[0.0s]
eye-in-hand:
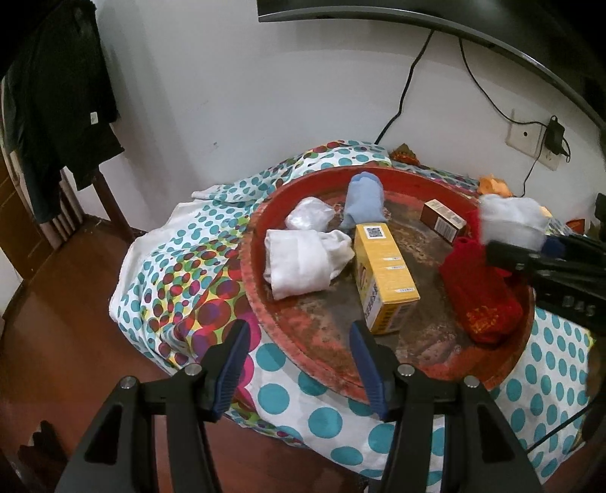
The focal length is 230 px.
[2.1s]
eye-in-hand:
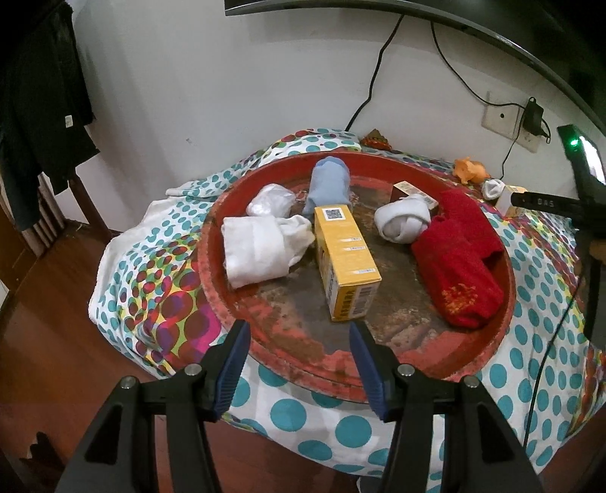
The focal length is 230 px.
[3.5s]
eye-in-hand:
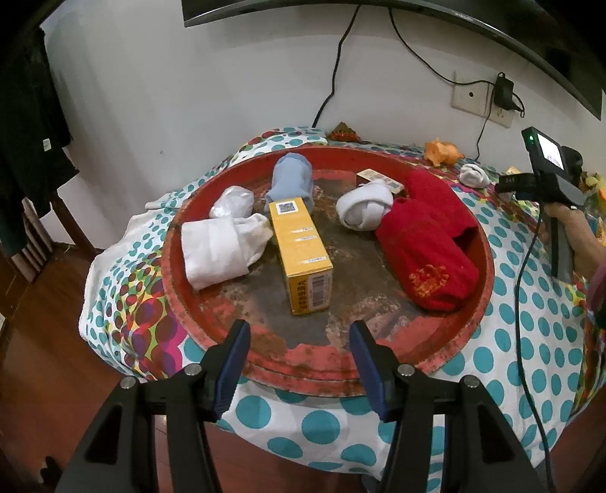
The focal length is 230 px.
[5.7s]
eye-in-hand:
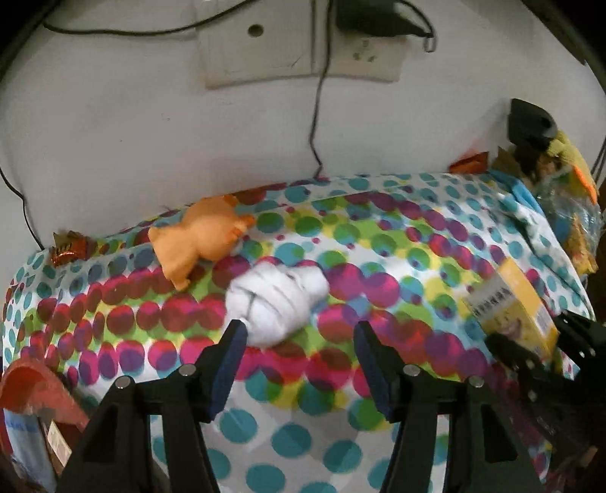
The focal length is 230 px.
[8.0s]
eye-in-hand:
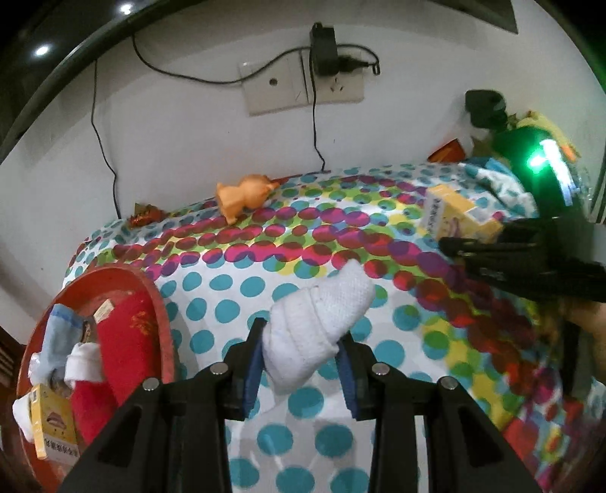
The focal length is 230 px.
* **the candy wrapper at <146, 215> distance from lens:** 33.7 cm
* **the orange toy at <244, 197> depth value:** 28.2 cm
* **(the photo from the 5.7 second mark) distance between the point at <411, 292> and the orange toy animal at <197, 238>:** 16.7 cm
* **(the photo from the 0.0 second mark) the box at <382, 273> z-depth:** 16.7 cm
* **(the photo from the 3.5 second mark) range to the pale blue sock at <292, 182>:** 23.6 cm
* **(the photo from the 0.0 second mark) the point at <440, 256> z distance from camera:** 24.4 cm
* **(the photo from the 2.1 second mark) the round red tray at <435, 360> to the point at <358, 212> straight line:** 19.5 cm
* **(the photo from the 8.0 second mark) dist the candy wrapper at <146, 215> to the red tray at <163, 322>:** 27.4 cm
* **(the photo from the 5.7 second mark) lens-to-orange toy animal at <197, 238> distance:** 15.2 cm
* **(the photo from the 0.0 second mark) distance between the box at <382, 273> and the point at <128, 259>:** 53.4 cm
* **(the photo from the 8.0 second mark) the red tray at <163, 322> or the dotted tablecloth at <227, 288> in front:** the red tray
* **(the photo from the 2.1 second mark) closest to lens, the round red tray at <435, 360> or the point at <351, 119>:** the round red tray at <435, 360>
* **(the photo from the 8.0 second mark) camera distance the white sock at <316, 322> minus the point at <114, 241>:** -20.1 cm
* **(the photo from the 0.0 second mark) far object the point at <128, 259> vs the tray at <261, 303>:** the point at <128, 259>
